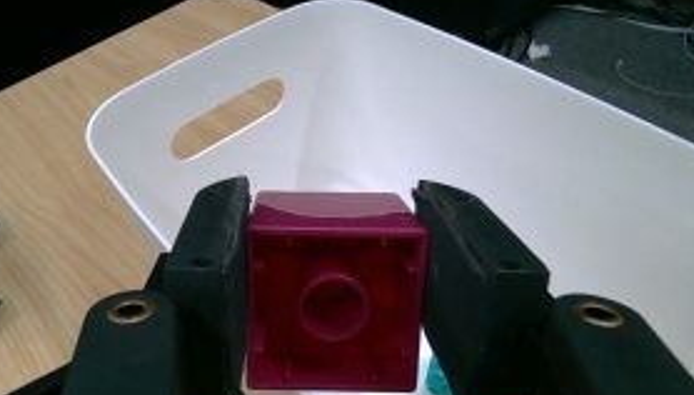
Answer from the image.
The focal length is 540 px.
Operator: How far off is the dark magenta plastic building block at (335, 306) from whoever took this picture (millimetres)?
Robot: Roughly 98 millimetres.
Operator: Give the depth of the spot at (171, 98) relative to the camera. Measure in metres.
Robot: Roughly 0.286 metres.
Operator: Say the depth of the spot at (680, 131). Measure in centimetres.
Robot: Roughly 147.1 centimetres.
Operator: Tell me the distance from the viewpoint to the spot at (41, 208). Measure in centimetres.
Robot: Roughly 41.0 centimetres.
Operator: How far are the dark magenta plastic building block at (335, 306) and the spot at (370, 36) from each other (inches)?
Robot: Roughly 10.0 inches.
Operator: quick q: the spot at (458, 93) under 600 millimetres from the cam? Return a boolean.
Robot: True
